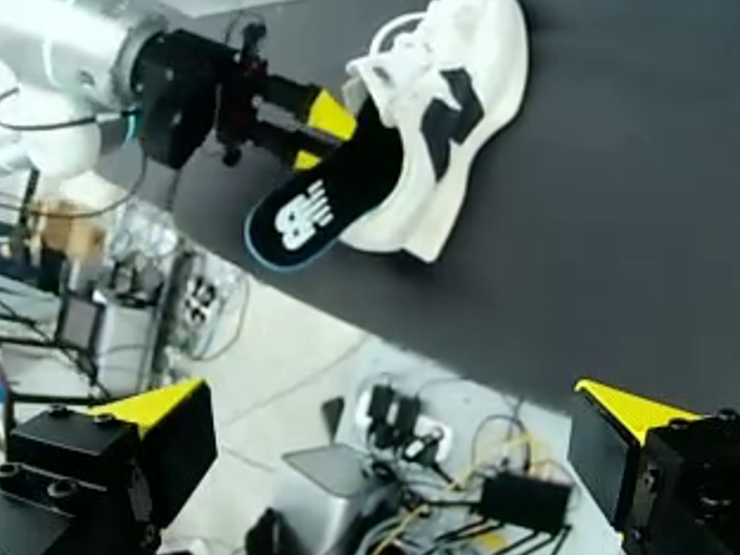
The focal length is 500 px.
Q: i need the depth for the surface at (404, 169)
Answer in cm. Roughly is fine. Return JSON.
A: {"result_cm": 40}
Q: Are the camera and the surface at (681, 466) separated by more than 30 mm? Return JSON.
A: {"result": true}
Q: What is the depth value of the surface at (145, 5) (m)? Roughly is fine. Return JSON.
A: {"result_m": 1.09}
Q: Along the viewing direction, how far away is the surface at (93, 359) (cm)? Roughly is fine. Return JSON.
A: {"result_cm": 190}
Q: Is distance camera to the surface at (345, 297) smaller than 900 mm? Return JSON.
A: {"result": true}
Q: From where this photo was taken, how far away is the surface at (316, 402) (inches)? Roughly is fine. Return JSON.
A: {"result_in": 61}
